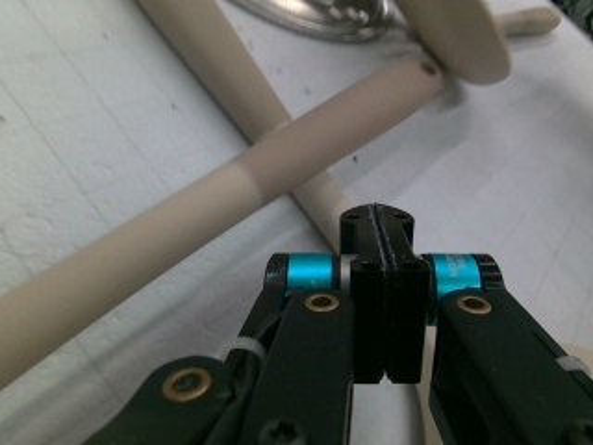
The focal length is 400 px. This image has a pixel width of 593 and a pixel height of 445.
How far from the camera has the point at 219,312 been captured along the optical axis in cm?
10.6

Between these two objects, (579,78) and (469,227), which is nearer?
(469,227)

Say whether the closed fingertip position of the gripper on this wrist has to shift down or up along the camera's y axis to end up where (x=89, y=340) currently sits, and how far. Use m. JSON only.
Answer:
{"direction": "down", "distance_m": 0.020}

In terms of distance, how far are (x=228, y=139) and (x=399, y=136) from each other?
8.1 cm

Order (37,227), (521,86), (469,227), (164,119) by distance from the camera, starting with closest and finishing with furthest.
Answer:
(37,227), (164,119), (469,227), (521,86)

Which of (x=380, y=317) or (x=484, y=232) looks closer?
(x=380, y=317)

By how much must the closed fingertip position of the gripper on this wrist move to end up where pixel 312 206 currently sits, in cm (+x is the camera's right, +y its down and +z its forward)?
(-1.5, -1.1, 1.9)

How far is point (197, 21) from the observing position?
0.463ft

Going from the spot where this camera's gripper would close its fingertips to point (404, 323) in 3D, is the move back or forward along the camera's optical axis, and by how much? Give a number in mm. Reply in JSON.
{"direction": "back", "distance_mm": 36}

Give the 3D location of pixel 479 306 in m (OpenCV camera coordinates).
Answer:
(0.032, 0.015, 0.068)

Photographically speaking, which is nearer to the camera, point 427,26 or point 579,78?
point 427,26

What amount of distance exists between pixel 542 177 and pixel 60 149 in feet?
0.75

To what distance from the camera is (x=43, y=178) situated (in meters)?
0.11

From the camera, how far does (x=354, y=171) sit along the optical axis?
15.4cm

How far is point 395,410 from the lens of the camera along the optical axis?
110 mm

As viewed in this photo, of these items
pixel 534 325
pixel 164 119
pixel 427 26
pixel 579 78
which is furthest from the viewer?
pixel 579 78

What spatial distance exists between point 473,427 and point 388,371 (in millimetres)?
19

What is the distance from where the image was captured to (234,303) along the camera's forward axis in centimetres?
10.9

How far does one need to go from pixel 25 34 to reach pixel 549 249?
22.1 centimetres

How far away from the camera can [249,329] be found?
7.2cm

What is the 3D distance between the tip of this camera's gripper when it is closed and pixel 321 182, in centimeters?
3.0

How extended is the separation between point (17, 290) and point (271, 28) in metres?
0.15

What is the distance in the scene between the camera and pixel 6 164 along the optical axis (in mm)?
105

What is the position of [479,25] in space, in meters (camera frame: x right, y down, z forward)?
(0.075, -0.081, 0.158)

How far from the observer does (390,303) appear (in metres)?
0.07

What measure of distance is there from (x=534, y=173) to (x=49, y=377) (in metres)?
0.23

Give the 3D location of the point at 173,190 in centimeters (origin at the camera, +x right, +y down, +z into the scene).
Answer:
(-3.5, -0.9, 11.9)
